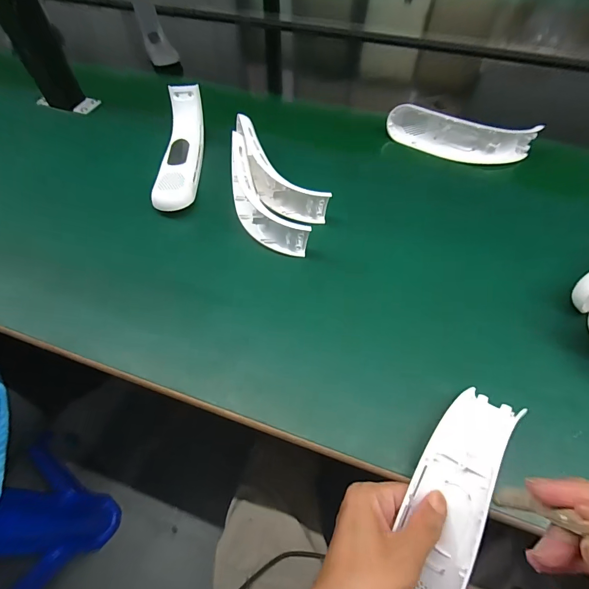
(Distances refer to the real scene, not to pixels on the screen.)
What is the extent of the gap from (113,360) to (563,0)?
193.1 centimetres

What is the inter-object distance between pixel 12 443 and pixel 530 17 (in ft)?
6.888

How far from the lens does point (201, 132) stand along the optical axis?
1.646ft

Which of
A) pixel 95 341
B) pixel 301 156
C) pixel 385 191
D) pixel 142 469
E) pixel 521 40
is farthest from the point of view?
pixel 521 40

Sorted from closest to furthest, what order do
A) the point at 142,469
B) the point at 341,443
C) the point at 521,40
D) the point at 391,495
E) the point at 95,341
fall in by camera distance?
the point at 391,495 → the point at 341,443 → the point at 95,341 → the point at 142,469 → the point at 521,40

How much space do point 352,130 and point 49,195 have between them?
49.3 cm

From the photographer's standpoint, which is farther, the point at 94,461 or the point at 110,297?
the point at 94,461

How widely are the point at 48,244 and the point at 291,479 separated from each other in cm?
45.0

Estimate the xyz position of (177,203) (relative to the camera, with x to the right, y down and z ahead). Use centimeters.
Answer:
(-14.0, -10.9, 42.2)

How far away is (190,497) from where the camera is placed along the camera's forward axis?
899mm

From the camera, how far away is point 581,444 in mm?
286

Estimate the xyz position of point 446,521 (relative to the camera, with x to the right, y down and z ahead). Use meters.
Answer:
(0.108, 0.162, 0.251)

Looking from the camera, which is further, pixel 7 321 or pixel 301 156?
pixel 301 156

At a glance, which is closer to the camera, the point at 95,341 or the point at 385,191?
the point at 95,341

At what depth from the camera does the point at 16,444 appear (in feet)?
1.771

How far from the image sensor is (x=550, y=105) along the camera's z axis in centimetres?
161.3

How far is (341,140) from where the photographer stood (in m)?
0.597

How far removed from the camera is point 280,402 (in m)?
0.307

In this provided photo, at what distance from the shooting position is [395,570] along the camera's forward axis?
0.219 m

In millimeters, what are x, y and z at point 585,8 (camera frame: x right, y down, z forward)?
(1087, -1069, 1315)

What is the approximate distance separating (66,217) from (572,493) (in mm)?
524

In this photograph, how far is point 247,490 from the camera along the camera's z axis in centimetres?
53.3

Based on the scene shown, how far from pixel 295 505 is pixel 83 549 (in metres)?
0.662
